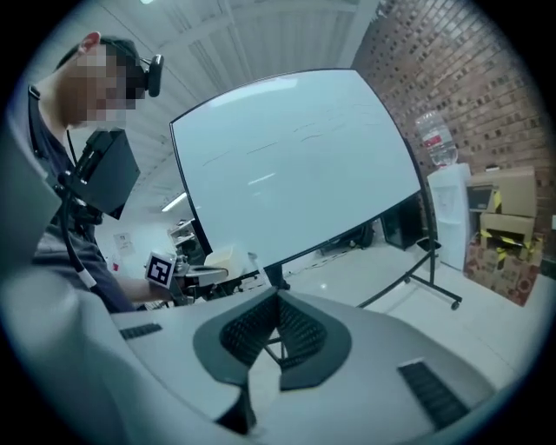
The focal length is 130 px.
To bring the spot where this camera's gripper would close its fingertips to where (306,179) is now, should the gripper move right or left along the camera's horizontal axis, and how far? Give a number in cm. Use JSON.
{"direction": "right", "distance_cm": 12.6}

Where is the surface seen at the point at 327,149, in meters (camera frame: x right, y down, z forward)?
(0.216, -0.308, 0.505)

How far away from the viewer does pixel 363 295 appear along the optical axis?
977mm

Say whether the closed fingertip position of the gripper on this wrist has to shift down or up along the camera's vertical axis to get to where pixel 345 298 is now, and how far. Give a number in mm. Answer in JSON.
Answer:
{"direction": "down", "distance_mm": 687}

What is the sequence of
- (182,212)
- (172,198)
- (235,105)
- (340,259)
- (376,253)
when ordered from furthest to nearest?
(182,212) → (172,198) → (340,259) → (376,253) → (235,105)

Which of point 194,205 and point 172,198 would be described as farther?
point 172,198

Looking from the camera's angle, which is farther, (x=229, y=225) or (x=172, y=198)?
(x=172, y=198)

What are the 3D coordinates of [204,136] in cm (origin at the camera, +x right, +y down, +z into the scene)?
(-33.2, -38.7, 49.6)

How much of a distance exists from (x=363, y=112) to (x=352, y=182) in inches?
16.41

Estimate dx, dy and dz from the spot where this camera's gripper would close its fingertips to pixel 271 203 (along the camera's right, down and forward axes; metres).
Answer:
(-0.015, -0.119, 0.412)

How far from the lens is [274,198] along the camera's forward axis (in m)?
0.517

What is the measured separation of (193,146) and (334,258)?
2065 millimetres

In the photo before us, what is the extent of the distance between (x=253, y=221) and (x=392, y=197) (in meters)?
0.671

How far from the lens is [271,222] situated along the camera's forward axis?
0.523 metres

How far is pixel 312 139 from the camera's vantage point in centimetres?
50.2

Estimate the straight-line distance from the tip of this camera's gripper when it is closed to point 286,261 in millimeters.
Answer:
442

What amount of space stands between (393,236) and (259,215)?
176.3 centimetres

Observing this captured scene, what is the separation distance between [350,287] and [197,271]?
140.8 cm

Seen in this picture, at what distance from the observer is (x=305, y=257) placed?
7.710 feet

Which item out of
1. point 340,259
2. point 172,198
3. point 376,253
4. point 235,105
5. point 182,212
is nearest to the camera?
point 235,105

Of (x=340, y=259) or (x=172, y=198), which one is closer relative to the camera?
(x=340, y=259)

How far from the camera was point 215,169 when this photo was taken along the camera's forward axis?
50.7 centimetres

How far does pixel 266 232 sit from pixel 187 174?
44.4 cm

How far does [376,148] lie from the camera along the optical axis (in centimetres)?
50.3

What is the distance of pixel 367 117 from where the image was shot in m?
0.493

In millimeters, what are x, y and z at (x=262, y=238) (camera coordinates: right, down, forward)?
(-57, 74, 526)

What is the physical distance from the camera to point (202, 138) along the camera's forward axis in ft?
1.630
